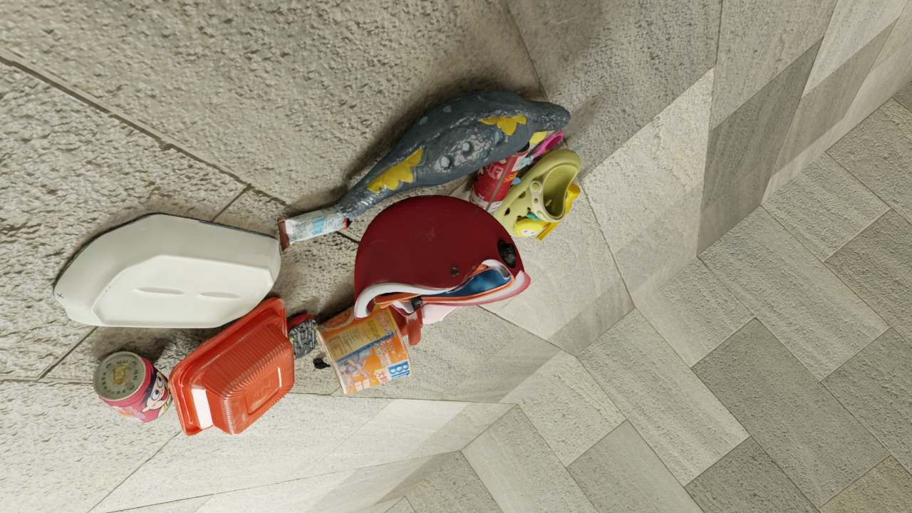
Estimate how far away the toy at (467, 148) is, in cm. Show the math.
Opposite edges: (334, 206), (564, 108)
Real span: about 31.2 cm
Span in the image = sqrt((564 - 334)^2 + (206 - 108)^2) = 250 px
Focal length: about 650 px
Distance from the camera = focal length * real span / span in the image = 650 * 31.2 / 250 = 81.1 cm
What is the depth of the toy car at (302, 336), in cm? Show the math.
Opposite edges: (302, 314), (301, 357)
Real span: about 6.8 cm
Span in the image = sqrt((302 - 301)^2 + (357 - 314)^2) = 43 px
Distance from the camera = focal length * real span / span in the image = 650 * 6.8 / 43 = 102.8 cm
